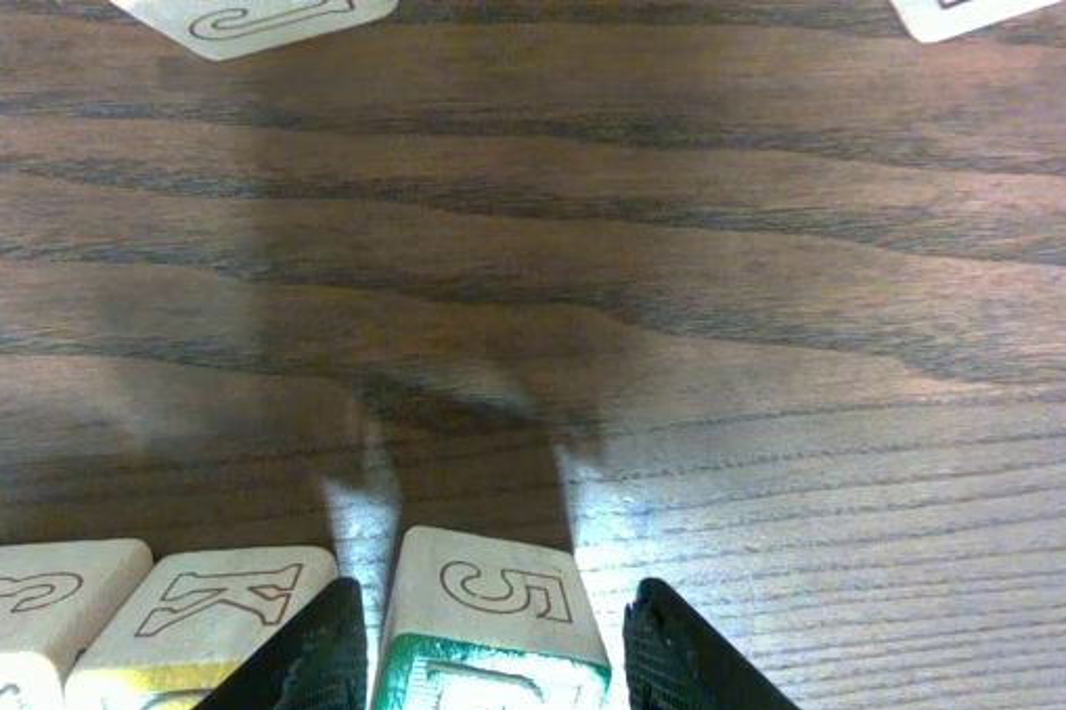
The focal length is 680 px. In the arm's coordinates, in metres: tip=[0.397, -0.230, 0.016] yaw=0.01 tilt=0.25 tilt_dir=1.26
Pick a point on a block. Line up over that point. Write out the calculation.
Block: pixel (497, 671)
Where the gripper would land: (483, 618)
Offset right in the image ≈ 0.002 m
Offset up in the image ≈ -0.003 m
Image right, in the arm's axes = (cos(yaw), sin(yaw)) = (cos(0.01), sin(0.01)) = (1.000, 0.010)
Image up, in the arm's axes = (-sin(yaw), cos(yaw)) = (-0.010, 1.000)
Move = offset right × image right + offset up × image up = 0.002 × (1.000, 0.010) + (-0.003) × (-0.010, 1.000) = (0.002, -0.003) m
New position = tip + move = (0.397, -0.230) + (0.002, -0.003) = (0.399, -0.233) m
Length of the move = √(0.002² + (-0.003)²) = 0.004 m
Lined up already (within 0.02 m)? 0.004 < 0.02, so yes
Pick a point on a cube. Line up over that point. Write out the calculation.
Cube: pixel (218, 597)
Where the gripper would land: (483, 618)
Offset right in the image ≈ -0.039 m
Offset up in the image ≈ -0.001 m
Image right, in the arm's axes = (cos(yaw), sin(yaw)) = (cos(0.01), sin(0.01)) = (1.000, 0.010)
Image up, in the arm's axes = (-sin(yaw), cos(yaw)) = (-0.010, 1.000)
Move = offset right × image right + offset up × image up = -0.039 × (1.000, 0.010) + (-0.001) × (-0.010, 1.000) = (-0.039, -0.001) m
New position = tip + move = (0.397, -0.230) + (-0.039, -0.001) = (0.358, -0.231) m
Length of the move = √((-0.039)² + (-0.001)²) = 0.039 m
Lined up already (within 0.02 m)? 0.039 ≥ 0.02, so no
